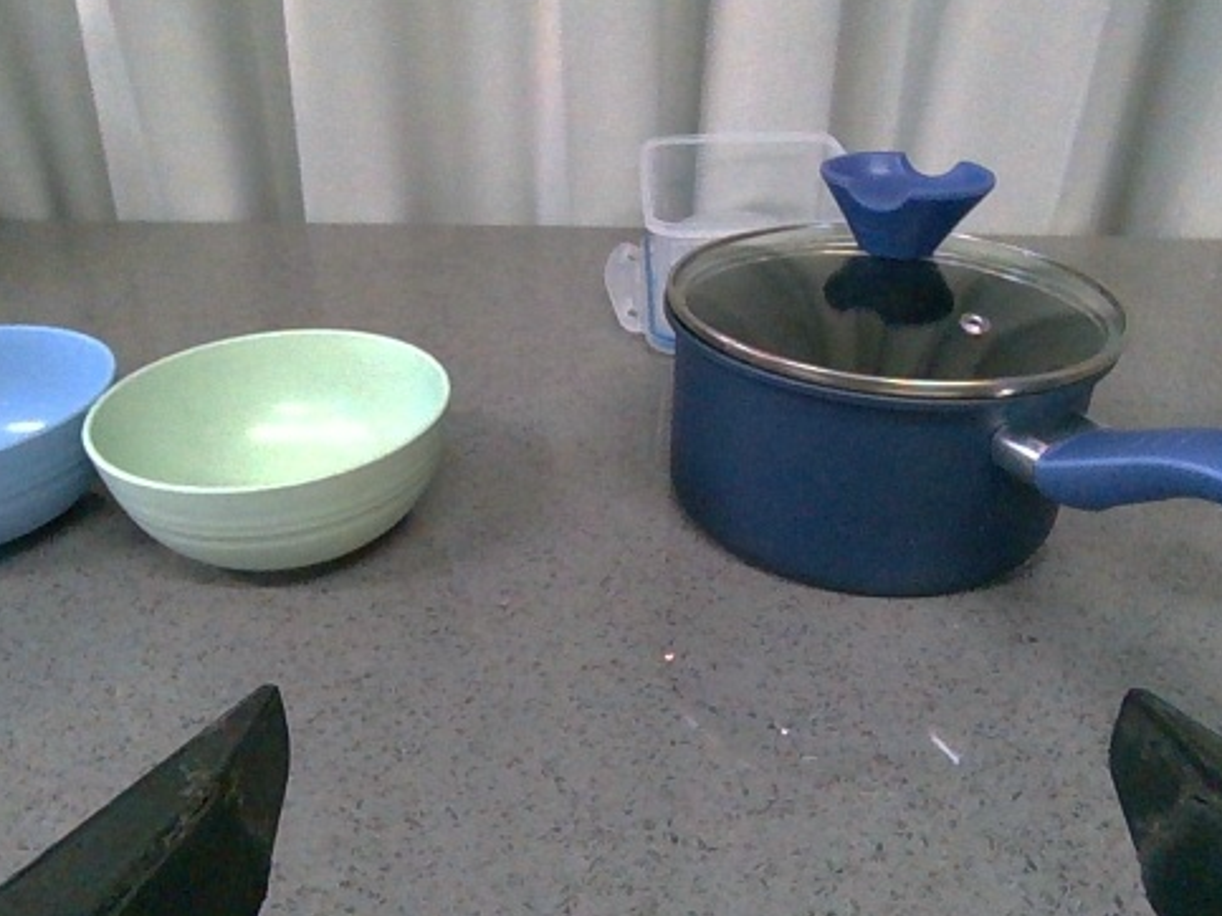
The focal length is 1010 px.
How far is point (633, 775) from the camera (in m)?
0.291
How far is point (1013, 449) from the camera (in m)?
0.319
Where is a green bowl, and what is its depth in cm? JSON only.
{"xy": [266, 449], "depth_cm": 42.6}
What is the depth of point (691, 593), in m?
0.367
